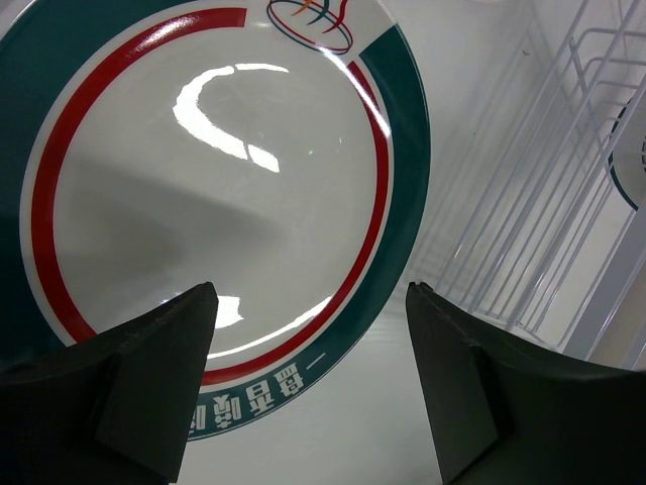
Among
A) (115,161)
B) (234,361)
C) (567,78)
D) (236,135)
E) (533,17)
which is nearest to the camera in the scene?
(115,161)

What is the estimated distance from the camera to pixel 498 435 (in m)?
0.07

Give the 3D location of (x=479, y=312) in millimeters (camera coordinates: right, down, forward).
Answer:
(150, 68, 385)

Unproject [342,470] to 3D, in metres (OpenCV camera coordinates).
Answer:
(0.013, 0.184, 0.318)

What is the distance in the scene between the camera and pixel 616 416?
0.05 m

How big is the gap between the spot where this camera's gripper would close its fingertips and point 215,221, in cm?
5.0

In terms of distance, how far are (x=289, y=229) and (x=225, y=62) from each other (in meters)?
0.08

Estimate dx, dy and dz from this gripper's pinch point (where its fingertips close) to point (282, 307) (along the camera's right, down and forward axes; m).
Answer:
(-0.016, 0.015, 0.054)

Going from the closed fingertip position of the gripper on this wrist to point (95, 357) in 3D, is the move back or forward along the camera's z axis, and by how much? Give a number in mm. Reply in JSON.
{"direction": "back", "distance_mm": 70}

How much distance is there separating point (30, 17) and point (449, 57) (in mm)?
201

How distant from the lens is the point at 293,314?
20.8 centimetres

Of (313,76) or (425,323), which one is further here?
(313,76)

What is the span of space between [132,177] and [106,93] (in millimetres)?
29

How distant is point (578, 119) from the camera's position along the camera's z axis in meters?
0.38

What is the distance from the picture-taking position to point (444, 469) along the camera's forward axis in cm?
10.5

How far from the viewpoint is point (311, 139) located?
18.0 centimetres

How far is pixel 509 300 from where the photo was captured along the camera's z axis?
1.393 ft

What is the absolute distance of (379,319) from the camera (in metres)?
0.27

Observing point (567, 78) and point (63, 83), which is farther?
point (567, 78)

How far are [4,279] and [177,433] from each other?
0.07 meters

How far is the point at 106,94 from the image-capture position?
0.392ft

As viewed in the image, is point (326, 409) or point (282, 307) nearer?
point (282, 307)

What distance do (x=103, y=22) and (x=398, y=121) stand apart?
0.429ft

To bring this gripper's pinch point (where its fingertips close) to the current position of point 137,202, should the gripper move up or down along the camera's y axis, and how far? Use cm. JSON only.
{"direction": "up", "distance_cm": 3.3}

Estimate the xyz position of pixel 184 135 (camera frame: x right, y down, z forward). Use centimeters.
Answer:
(-5.2, -3.9, 14.3)

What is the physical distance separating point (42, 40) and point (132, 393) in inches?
3.45

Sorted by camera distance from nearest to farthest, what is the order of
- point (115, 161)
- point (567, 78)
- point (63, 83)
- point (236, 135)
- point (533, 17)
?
point (63, 83) < point (115, 161) < point (236, 135) < point (533, 17) < point (567, 78)
